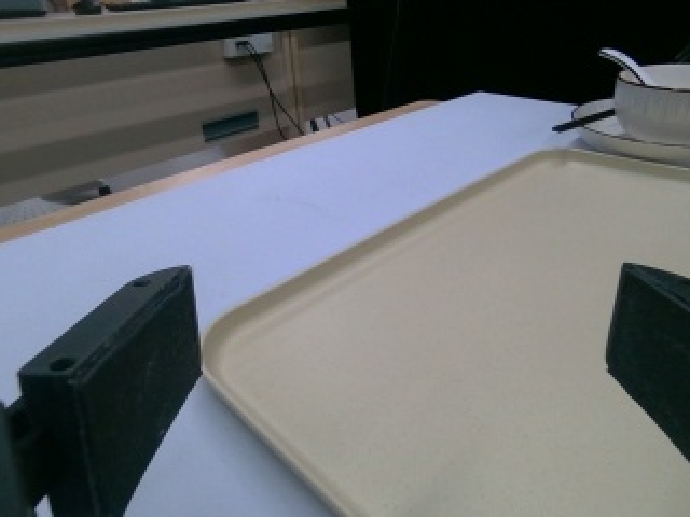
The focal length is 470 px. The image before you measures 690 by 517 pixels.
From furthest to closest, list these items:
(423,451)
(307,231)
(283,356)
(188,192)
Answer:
(188,192) > (307,231) > (283,356) > (423,451)

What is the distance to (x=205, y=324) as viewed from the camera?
10.08 inches

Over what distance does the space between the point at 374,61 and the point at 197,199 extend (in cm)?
112.6

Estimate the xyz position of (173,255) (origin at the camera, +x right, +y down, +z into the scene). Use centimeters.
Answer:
(-11.9, -0.2, 32.5)

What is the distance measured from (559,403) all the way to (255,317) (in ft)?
0.49

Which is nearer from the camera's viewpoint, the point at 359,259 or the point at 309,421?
the point at 309,421

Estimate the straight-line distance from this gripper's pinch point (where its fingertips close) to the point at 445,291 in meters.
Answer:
0.16

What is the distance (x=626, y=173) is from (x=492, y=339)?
0.26m

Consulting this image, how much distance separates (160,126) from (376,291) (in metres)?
1.30

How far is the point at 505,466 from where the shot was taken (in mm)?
167

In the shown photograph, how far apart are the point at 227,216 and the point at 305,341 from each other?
17.4 cm

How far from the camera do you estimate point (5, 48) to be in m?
0.85

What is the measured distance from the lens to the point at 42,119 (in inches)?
46.89

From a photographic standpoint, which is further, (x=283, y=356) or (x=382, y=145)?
(x=382, y=145)

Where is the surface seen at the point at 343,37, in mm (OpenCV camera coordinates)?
(-4, -759, 1603)

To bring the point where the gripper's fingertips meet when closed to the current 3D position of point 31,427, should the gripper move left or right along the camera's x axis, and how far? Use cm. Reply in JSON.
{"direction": "left", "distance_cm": 5.1}

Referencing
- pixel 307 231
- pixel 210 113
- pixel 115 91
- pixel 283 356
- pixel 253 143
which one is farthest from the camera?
pixel 253 143

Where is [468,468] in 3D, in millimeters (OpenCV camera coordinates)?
(45, 76, 168)

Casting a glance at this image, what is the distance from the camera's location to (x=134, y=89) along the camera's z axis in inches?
50.84

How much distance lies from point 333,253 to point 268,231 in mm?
78

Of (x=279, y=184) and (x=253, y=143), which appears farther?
(x=253, y=143)

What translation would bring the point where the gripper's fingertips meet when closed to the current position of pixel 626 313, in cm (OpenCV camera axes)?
(4.3, 0.3, -2.5)

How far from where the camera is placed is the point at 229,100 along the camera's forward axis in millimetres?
1465

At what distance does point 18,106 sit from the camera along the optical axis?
115.1cm

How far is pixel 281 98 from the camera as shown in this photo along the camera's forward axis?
5.120 ft

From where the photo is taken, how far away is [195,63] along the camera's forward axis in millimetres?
1363

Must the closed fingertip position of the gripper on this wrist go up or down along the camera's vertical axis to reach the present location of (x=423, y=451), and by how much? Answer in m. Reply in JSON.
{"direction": "down", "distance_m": 0.065}
